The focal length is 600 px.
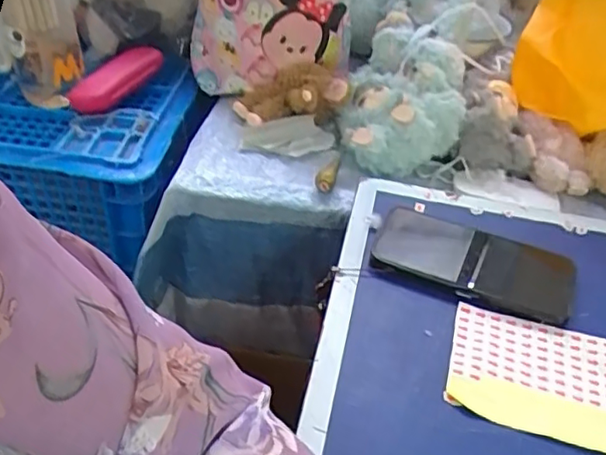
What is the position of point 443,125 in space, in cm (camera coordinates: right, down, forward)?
(14.9, -10.8, 63.0)

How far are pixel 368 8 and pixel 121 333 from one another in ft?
2.125

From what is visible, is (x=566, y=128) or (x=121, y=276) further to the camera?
(x=566, y=128)

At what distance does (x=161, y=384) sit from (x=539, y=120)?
55.1 centimetres

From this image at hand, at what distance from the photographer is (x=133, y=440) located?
0.277 metres

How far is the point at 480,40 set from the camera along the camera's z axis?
2.530 feet

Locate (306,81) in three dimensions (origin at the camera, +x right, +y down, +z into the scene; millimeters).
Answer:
(4, -165, 673)

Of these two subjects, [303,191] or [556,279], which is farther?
[303,191]

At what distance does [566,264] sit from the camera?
50.8 centimetres

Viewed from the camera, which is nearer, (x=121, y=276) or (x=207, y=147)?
(x=121, y=276)

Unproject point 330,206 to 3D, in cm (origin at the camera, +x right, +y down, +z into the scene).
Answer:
(2.9, -2.2, 60.8)

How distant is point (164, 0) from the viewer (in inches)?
31.10

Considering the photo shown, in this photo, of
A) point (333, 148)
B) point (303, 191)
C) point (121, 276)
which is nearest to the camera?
point (121, 276)

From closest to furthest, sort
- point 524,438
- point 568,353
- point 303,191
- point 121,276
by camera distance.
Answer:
point 121,276, point 524,438, point 568,353, point 303,191

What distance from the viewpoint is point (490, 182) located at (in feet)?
2.094

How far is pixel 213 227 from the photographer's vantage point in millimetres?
638

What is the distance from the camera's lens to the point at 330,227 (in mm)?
610

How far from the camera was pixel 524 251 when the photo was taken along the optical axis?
0.525 m

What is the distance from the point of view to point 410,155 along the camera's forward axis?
2.054ft

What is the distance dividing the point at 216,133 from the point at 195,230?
115mm

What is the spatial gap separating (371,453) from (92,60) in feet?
2.113

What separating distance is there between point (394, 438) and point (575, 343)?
173mm

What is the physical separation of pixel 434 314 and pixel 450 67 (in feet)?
1.019
